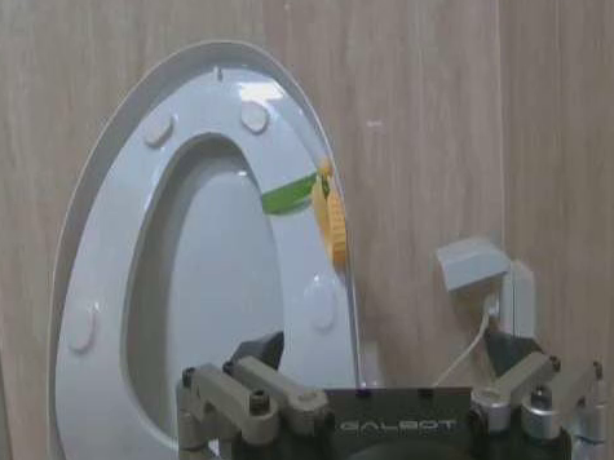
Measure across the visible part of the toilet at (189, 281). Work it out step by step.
True span ≈ 36.4 cm
Endpoints: (54, 274), (353, 290)
Span in the image = √((353 − 54)² + (290 − 274)²) = 299 px
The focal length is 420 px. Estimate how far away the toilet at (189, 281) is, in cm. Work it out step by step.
Depth = focal length × true span / span in the image = 420 × 36.4 / 299 = 51.1 cm
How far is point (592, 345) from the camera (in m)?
0.499
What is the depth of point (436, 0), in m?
0.786
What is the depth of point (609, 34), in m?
0.443
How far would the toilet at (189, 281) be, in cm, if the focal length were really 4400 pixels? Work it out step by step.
Depth = focal length × true span / span in the image = 4400 × 36.4 / 299 = 535.7 cm
